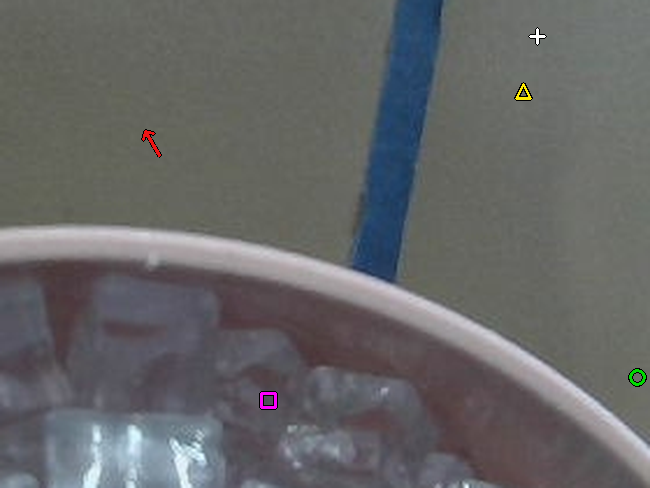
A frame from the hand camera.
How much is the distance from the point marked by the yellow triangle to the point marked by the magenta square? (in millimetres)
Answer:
93
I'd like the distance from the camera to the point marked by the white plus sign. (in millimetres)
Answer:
228
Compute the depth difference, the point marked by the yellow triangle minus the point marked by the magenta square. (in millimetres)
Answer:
56
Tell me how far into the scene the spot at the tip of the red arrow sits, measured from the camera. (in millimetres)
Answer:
212
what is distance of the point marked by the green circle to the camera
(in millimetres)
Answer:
242
